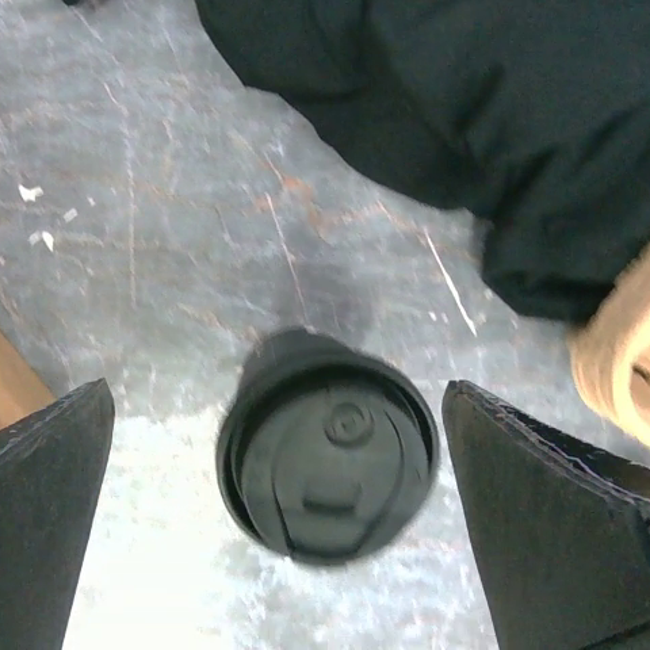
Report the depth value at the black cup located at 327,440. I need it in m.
Approximately 0.216m.
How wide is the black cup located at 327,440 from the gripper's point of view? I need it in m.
Around 0.083m, I'd say.
